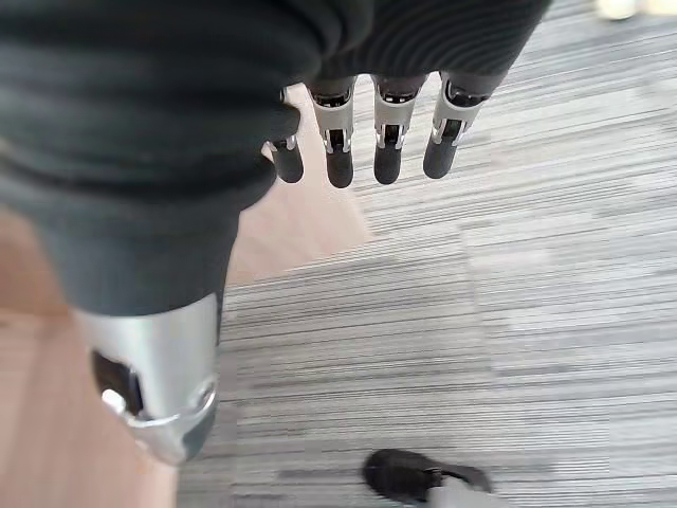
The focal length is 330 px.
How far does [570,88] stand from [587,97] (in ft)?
0.121

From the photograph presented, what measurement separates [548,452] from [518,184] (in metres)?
0.434

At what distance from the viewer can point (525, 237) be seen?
0.571 m

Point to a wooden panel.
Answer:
(308, 227)

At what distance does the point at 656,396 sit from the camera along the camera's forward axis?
45.0 cm

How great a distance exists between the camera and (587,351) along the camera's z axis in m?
0.488

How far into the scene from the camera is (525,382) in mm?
492

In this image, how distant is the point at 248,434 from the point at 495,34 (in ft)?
1.977

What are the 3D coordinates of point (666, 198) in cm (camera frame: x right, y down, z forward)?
(56.0, -11.6, 53.7)

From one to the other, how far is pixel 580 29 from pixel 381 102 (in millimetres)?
864

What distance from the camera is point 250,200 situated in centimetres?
6.2

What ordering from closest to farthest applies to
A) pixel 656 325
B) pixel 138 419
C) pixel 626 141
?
pixel 138 419, pixel 656 325, pixel 626 141

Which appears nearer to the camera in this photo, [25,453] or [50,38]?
[50,38]

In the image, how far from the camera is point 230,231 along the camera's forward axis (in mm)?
63

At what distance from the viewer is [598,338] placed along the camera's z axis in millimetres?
490

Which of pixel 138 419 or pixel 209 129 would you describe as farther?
pixel 138 419

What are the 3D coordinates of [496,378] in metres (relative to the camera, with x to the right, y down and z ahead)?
(0.261, 0.162, 0.502)

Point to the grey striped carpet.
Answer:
(529, 319)

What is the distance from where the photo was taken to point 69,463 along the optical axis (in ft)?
1.690
